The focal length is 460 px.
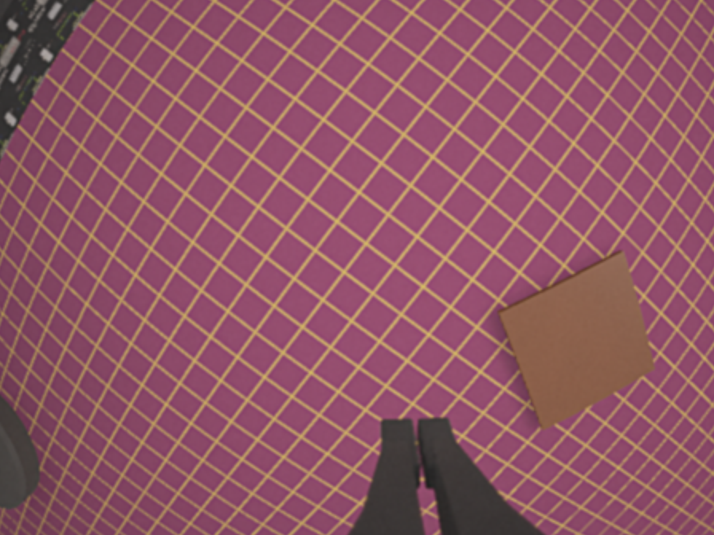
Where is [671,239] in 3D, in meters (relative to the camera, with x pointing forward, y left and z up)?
(0.198, -0.161, 0.013)

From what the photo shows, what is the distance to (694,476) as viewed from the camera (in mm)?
221

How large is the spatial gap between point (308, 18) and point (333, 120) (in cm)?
5.0

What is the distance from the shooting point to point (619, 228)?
198mm

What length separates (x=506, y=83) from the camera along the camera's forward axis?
19.0 cm

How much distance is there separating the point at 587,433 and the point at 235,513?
0.198 meters

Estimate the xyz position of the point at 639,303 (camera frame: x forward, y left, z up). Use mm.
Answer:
(204, -143, -20)

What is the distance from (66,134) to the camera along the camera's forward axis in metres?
0.199

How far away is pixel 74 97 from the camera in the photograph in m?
0.196

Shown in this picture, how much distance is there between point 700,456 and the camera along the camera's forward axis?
0.218 meters

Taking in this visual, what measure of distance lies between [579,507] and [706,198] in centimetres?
18.9

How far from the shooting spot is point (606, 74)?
18.7 cm

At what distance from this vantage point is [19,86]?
1.089 m

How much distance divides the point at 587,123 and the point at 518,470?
180 millimetres
